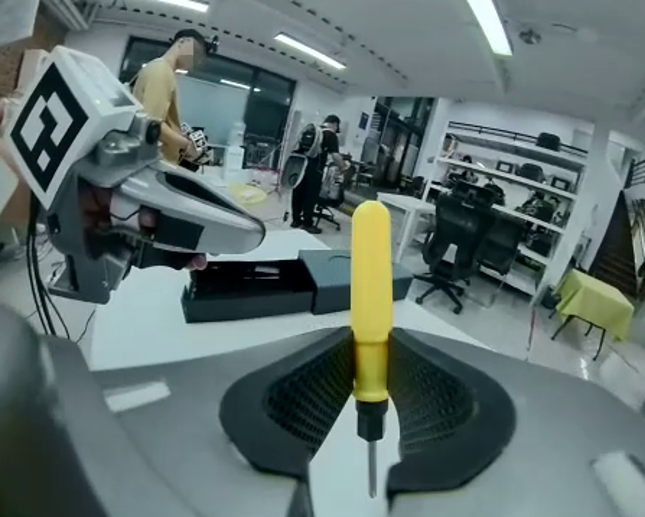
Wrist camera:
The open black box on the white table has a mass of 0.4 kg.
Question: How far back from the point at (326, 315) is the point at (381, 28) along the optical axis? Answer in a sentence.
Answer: I'd say 1.37 metres.

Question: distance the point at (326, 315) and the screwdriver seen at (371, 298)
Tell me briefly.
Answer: Around 0.35 metres.

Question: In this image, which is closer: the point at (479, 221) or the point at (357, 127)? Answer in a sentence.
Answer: The point at (479, 221) is closer.

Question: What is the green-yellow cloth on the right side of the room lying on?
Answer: The green-yellow cloth is draped over a small table.

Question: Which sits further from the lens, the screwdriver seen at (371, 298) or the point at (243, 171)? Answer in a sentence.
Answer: It would be the point at (243, 171).

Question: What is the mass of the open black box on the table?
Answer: 0.4 kg

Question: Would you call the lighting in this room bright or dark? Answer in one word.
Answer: Bright

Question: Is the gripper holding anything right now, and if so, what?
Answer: Yes, it is holding a screwdriver with a yellow handle between its black fingers.

